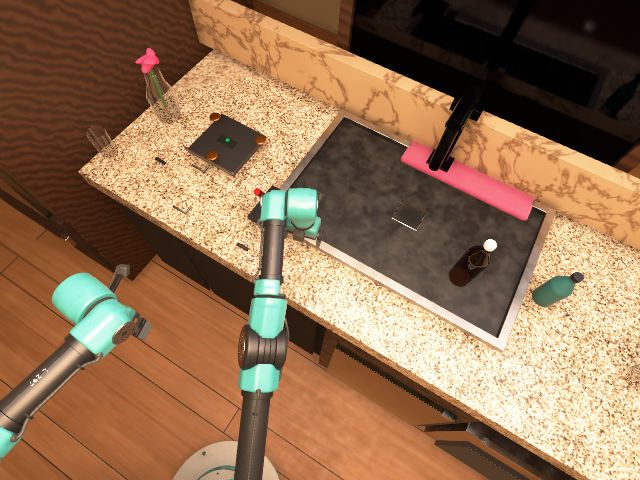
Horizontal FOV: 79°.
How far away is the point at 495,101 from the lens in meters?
1.409

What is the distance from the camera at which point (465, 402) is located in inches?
45.86

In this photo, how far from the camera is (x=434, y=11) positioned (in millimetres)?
1276

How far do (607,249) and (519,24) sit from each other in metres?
0.847

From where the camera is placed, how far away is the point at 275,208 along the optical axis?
0.996 m

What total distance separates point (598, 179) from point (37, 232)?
9.373 feet

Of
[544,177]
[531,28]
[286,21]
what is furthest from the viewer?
[286,21]

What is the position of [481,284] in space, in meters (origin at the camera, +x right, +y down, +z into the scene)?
(0.549, 0.151, 1.330)

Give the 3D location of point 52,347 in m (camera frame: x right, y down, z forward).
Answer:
(-1.427, 0.574, 2.089)

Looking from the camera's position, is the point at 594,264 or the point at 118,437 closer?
the point at 594,264

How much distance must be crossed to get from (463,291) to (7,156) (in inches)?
62.08

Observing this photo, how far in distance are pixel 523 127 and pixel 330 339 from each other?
105.6 centimetres

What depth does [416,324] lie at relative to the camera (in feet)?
4.149

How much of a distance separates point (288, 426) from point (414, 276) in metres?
1.134

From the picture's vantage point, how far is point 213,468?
5.866 feet

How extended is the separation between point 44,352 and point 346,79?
6.757ft

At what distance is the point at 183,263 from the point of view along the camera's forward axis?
6.480 ft

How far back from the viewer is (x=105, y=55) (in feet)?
4.663

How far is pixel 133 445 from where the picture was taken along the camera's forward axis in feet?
6.235

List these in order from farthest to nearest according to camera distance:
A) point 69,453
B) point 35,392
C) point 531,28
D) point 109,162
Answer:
point 69,453, point 109,162, point 531,28, point 35,392

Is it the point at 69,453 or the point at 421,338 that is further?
the point at 69,453

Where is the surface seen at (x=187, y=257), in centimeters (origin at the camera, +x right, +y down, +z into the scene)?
(-61.0, 8.1, 180.3)
